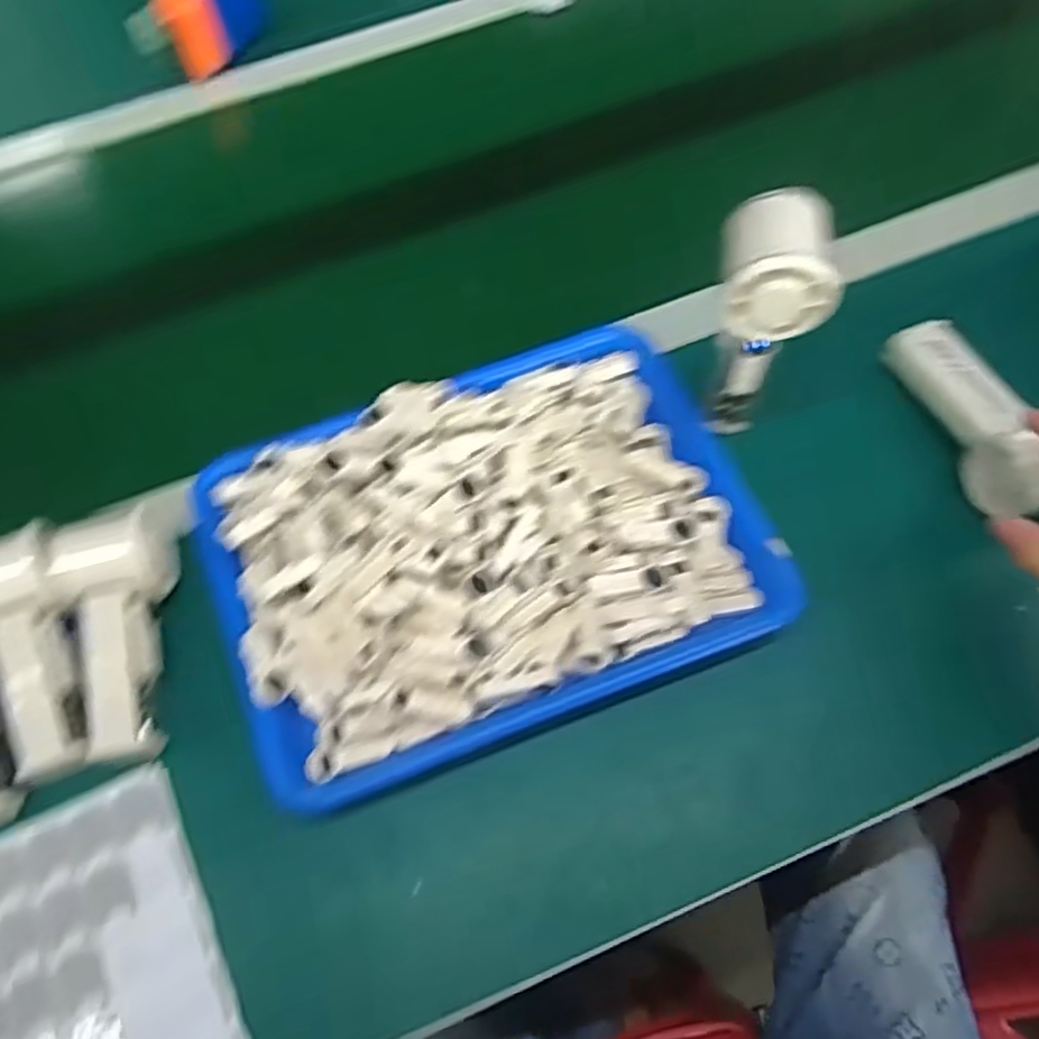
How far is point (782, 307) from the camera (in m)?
0.442
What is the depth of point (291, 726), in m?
0.468
